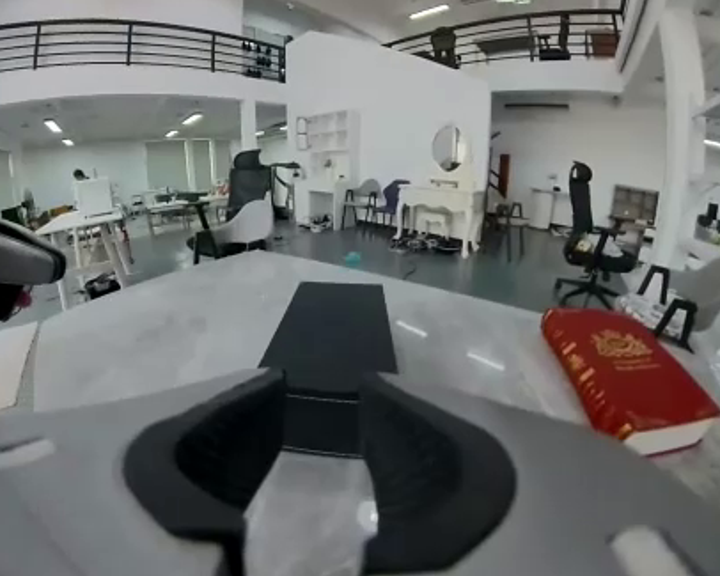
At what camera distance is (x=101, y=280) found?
1.70m

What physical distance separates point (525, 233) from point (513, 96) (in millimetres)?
2555

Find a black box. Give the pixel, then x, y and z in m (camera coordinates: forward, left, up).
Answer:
[334,330], at (0.308, 0.029, -0.049)

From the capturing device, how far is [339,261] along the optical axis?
2.96 m

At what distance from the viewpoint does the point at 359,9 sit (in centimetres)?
490.4

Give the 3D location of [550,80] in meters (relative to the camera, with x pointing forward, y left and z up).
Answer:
(2.913, -3.060, 2.953)

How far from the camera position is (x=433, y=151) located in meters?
3.28

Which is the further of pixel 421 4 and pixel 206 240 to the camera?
pixel 421 4

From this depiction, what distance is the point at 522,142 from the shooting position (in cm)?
418.1

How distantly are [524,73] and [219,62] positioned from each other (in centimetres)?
540.8

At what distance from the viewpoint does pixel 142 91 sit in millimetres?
2581

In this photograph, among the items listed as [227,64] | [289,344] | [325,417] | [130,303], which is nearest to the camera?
[325,417]

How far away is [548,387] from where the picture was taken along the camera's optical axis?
35.2cm

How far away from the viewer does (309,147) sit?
4.40 meters

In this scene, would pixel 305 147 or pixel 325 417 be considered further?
pixel 305 147

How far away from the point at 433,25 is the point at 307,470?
9609 millimetres

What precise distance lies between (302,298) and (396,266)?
253.5 centimetres

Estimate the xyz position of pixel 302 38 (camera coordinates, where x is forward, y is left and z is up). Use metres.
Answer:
(3.685, 0.987, 4.800)
